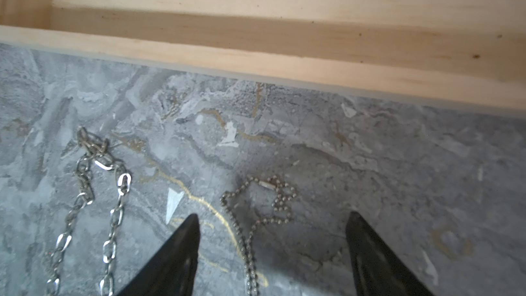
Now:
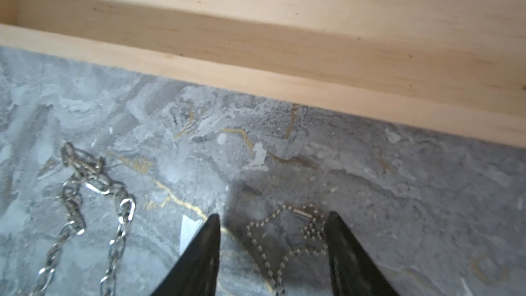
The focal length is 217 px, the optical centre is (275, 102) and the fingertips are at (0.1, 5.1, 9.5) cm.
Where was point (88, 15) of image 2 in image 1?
[98, 22]
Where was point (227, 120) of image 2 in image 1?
[203, 103]
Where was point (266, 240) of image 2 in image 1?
[237, 210]
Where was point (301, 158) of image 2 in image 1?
[266, 134]
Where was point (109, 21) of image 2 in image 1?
[113, 25]
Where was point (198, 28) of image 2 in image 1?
[179, 25]
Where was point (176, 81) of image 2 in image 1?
[163, 71]
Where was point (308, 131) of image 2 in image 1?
[271, 110]
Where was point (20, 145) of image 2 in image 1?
[49, 131]
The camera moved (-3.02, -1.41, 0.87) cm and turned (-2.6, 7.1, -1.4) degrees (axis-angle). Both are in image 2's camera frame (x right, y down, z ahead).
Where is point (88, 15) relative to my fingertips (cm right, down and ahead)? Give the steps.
Match in image 1: (98, 22)
Lens distortion: small
With the camera's turn undone = (98, 22) rotated by (2.6, -7.1, 1.4) degrees = (46, -5)
Shift in x = 46 - 88 = -42 px
Pixels from centre = 46 - 275 = -229 px
Depth = (focal length * move right - pixels from centre * move ahead) / shift = (217 * (-3.02) - (-229) * 0.87) / (-42) = (-655.34 - (-199.23)) / (-42) = -456.11 / (-42) = 10.9 cm
Right of the camera ~ -9.4 cm
Down from the camera ~ -4.1 cm
Offset = (right, down, depth) - fingertips = (-9.4, -4.1, 10.9) - (0.1, 5.1, 9.5) = (-9.5, -9.2, 1.4) cm
If I closed now, would that point be between the fingertips? no
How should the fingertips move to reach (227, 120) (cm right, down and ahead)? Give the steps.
Match in image 1: (203, 103)
Lens distortion: small
With the camera's turn undone = (203, 103) rotated by (2.6, -7.1, 1.4) degrees = (172, 91)
Shift in x = 172 - 227 = -55 px
Pixels from centre = 172 - 275 = -103 px
Depth = (focal length * move right - pixels from centre * move ahead) / shift = (217 * (-3.02) - (-103) * 0.87) / (-55) = (-655.34 - (-89.61)) / (-55) = -565.73 / (-55) = 10.3 cm
Right of the camera = (x - centre x) * depth / focal length = (227 - 275) * 10.3 / 217 = -2.3 cm
Down from the camera = (y - centre y) * depth / focal length = (120 - 102) * 10.3 / 217 = 0.9 cm
Offset = (right, down, depth) - fingertips = (-2.3, 0.9, 10.3) - (0.1, 5.1, 9.5) = (-2.4, -4.2, 0.8) cm
If I closed now, would that point be between the fingertips? no
